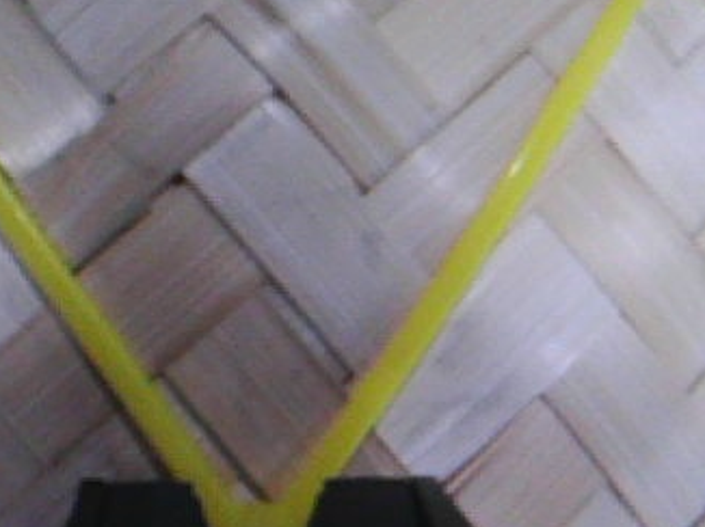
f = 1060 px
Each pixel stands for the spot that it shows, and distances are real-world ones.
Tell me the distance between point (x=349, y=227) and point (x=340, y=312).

1.0 centimetres

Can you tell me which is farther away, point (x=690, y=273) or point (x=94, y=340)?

Point (x=690, y=273)

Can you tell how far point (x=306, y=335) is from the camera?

12.6 centimetres

